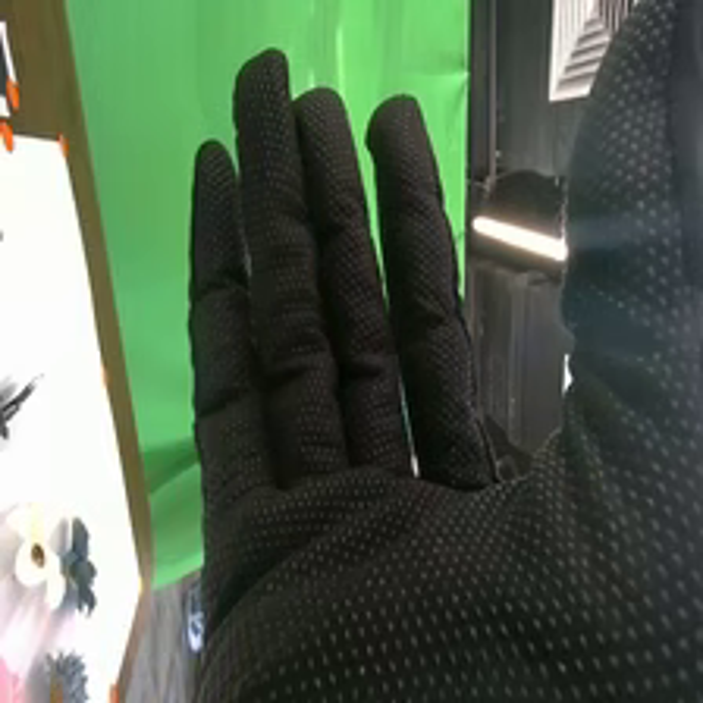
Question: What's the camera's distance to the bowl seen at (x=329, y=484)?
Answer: I can't find the bowl in this picture.

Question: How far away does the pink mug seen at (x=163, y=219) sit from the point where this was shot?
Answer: I don't see the pink mug anywhere in the frame.

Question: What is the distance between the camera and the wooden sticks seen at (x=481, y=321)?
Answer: I can't find the wooden sticks in this picture.

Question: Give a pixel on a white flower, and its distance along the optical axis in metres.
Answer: (x=32, y=553), 0.25m

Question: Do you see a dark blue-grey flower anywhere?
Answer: yes

